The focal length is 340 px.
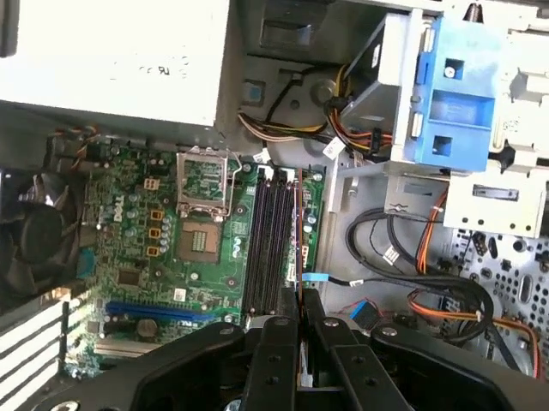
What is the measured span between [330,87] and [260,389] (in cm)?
32.4

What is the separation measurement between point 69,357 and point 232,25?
1.171 feet

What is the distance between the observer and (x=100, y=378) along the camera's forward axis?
0.275ft

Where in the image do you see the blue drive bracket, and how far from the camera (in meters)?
(459, 95), 0.190 meters

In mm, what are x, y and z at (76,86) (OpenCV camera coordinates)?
(-115, -71, 194)

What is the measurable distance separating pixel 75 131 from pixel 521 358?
0.395 metres

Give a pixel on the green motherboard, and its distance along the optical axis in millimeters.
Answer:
[164,223], 341 millimeters

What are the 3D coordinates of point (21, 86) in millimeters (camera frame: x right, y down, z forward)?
(-146, -71, 193)

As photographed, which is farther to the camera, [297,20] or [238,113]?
[238,113]

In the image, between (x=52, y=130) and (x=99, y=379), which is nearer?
(x=99, y=379)

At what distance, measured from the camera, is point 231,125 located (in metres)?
0.273

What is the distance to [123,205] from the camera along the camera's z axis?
0.340 m

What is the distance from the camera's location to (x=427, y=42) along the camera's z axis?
19.2cm

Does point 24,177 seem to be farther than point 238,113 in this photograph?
No

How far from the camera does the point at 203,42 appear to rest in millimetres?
194

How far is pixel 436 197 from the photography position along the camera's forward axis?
1.003 ft

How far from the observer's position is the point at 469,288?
0.305 meters

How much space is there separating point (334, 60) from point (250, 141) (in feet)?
0.369

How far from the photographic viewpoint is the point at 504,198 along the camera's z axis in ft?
0.668
